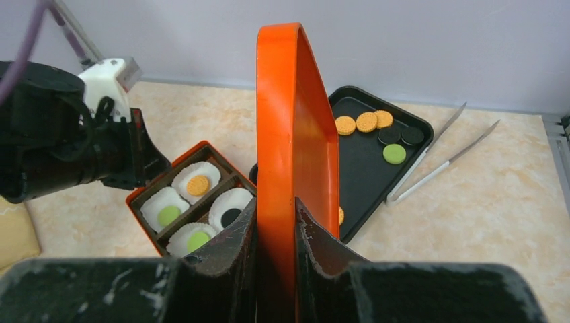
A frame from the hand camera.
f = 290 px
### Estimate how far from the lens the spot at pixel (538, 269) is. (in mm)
451mm

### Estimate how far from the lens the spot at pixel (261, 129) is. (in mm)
113mm

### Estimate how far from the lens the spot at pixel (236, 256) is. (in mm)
76mm

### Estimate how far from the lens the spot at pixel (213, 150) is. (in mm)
611mm

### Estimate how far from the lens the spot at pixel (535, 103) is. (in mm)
609mm

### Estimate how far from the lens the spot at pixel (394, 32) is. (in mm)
562mm

